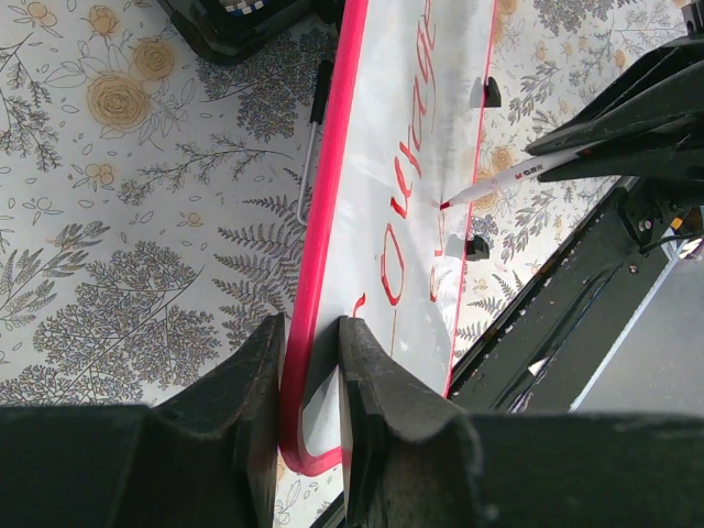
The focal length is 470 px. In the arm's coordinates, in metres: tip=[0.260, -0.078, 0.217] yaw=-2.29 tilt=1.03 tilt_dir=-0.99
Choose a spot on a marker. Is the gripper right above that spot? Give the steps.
Marker: at (532, 167)
Spot straight below the gripper: (316, 328)
Gap right in the picture ≈ 0.150 m
Gap up in the picture ≈ 0.086 m
Picture right, in the arm's axes = (cos(yaw), sin(yaw)) = (cos(-2.29), sin(-2.29)) = (-0.659, -0.752)
Picture up, in the arm's axes = (-sin(yaw), cos(yaw)) = (0.752, -0.659)
Move = gap right × picture right + gap up × picture up = 0.150 × (-0.659, -0.752) + 0.086 × (0.752, -0.659) = (-0.034, -0.169) m
Goal = tip + move = (0.260, -0.078) + (-0.034, -0.169) = (0.226, -0.247) m
Length of the move = √((-0.034)² + (-0.169)²) = 0.172 m
Lined up (within 0.02 m)? 0.172 ≥ 0.02, so no
